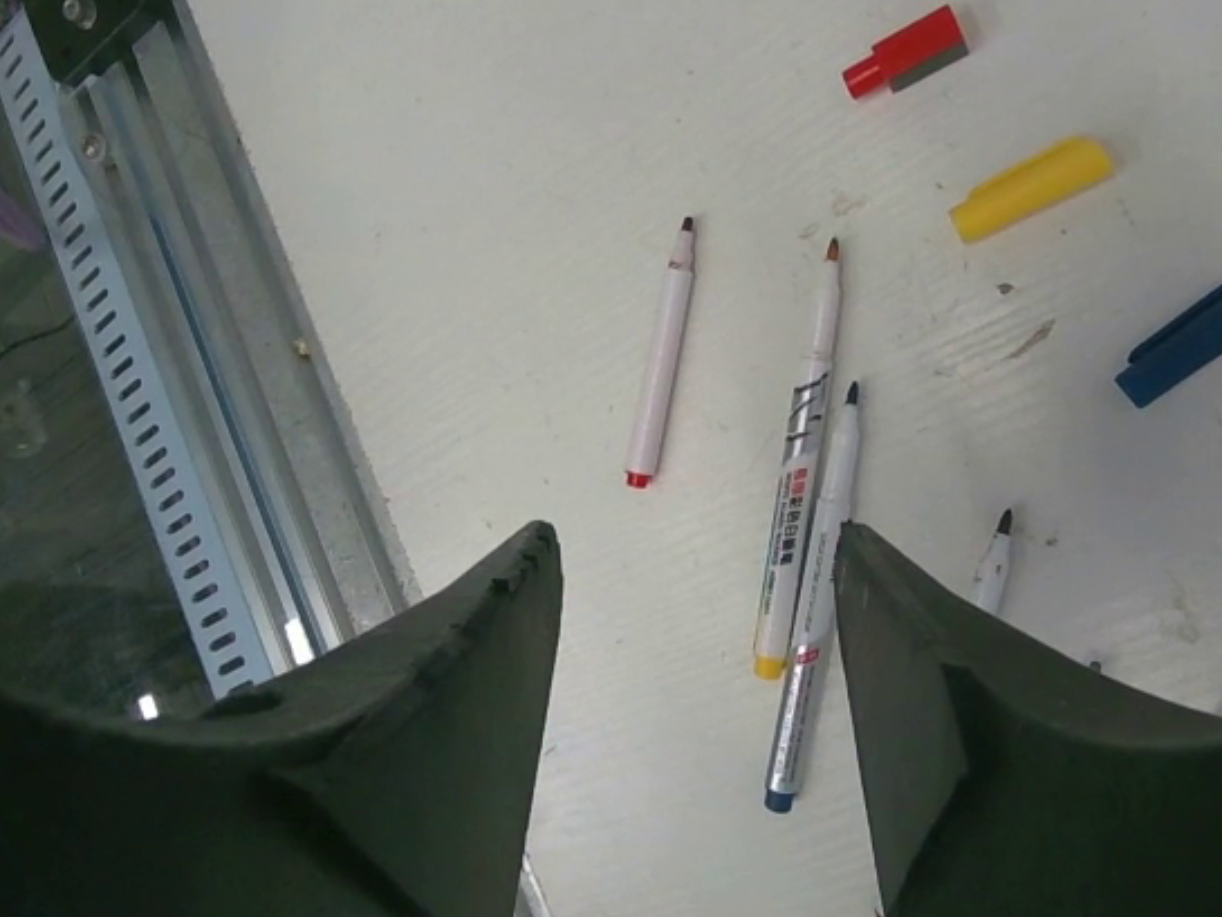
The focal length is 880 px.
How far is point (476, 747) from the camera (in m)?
0.093
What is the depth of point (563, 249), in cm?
29.7
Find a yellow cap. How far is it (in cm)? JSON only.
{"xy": [1075, 164], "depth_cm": 22.9}
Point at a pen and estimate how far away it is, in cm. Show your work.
Pixel: (810, 397)
Edge pixels: (765, 678), (834, 240)
Size in pixels = sqrt((834 - 765)**2 + (678 - 240)**2) = 443 px
Real size ~ 13.7 cm
Depth = focal length * real size / size in pixels = 880 * 13.7 / 443 = 27.2 cm
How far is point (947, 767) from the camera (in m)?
0.082
